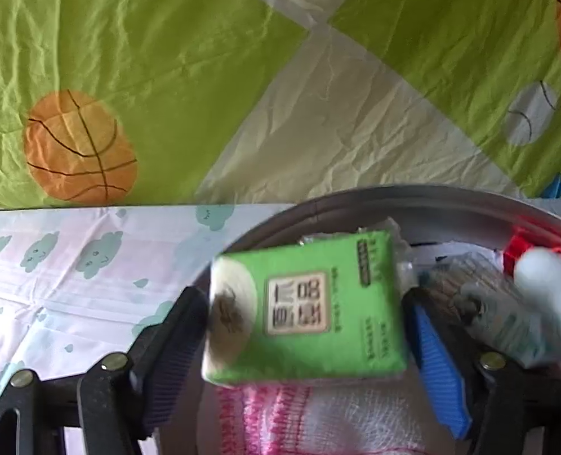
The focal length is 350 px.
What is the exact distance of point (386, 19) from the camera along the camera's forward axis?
229 mm

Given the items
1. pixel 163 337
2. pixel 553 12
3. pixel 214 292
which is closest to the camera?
pixel 163 337

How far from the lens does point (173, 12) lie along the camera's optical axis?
0.219 m

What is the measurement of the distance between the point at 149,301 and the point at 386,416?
0.203 metres

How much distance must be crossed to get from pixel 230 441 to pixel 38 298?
0.248 m

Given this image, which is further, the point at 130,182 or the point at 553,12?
the point at 130,182

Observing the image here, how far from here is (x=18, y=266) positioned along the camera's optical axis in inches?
11.82

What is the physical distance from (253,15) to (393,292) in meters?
0.223

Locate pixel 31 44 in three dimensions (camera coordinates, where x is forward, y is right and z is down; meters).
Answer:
(0.226, -0.239, -0.164)

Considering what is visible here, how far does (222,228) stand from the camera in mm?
327

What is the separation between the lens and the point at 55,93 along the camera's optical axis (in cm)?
25.8

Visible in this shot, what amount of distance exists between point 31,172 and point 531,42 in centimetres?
54.1

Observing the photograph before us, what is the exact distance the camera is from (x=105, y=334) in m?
0.229

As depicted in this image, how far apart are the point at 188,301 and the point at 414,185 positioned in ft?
0.606

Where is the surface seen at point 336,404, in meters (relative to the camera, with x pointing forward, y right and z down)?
(0.115, 0.020, 0.066)

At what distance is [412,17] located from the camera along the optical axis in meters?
0.228

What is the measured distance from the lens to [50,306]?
0.252 m

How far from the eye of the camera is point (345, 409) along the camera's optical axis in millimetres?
114

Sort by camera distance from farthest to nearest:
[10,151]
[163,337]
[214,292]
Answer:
1. [10,151]
2. [214,292]
3. [163,337]

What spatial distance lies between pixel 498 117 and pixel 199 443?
345mm

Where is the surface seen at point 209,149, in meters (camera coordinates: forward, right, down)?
(0.316, -0.068, -0.073)

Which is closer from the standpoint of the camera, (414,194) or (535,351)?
(535,351)

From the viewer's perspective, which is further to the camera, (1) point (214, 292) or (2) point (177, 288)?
(2) point (177, 288)
